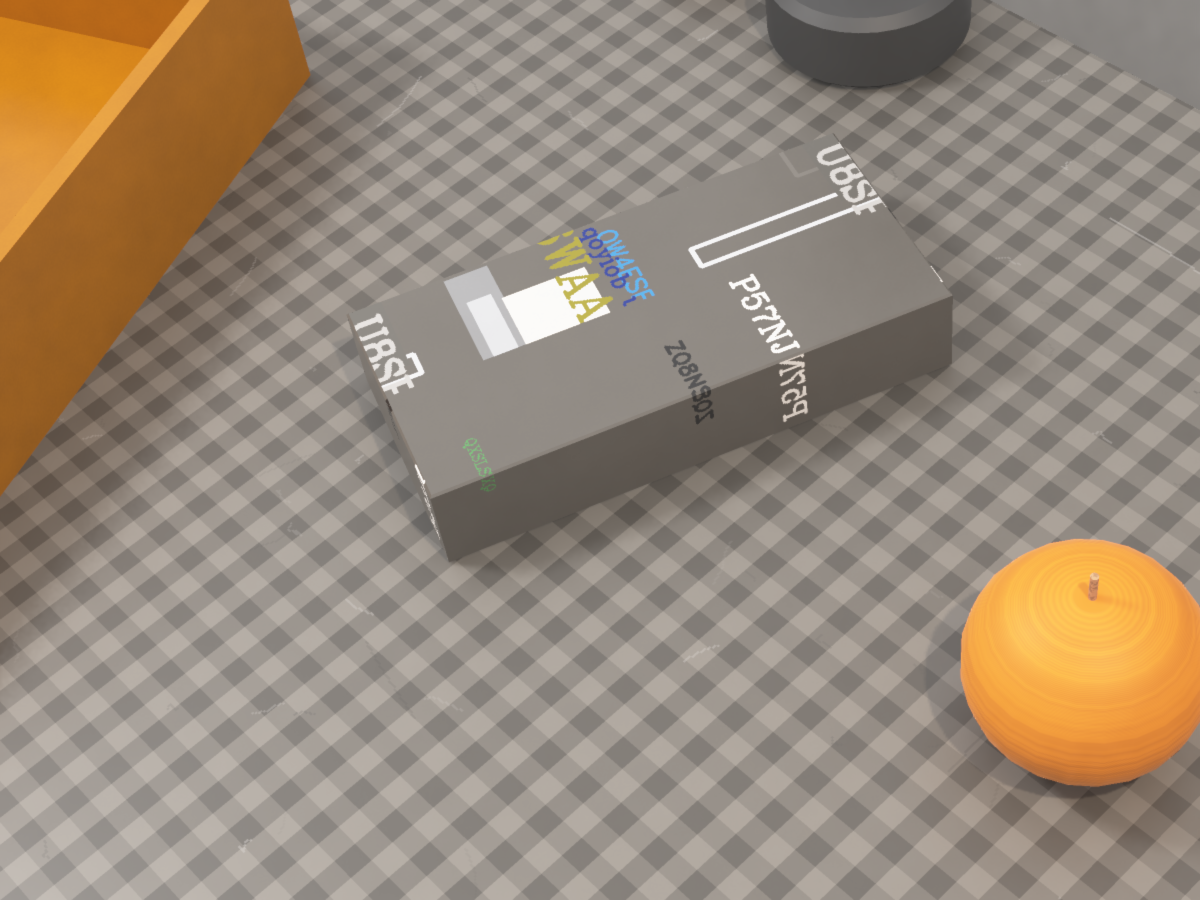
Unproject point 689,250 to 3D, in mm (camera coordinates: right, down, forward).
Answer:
(31, -70, 733)

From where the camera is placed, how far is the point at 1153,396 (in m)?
0.71

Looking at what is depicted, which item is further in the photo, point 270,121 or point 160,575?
point 270,121

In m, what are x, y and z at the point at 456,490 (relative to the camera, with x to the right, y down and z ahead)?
(-0.047, 0.013, 0.680)

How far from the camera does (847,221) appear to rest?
0.73 meters

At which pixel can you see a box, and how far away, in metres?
(650, 342), 0.709 metres

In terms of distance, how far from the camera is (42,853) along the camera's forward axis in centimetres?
65.4

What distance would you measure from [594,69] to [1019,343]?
8.83 inches

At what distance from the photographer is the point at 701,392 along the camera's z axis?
2.273ft

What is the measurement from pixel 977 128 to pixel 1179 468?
0.18 metres

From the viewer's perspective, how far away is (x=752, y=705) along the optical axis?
0.66 metres

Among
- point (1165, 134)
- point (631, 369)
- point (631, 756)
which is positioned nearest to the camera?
point (631, 756)

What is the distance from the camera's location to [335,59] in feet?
2.88

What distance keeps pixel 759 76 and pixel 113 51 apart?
278 millimetres

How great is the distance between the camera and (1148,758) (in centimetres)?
59.2

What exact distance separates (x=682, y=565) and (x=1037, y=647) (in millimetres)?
145

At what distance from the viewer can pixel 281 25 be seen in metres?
0.84

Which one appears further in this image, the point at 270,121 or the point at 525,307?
the point at 270,121
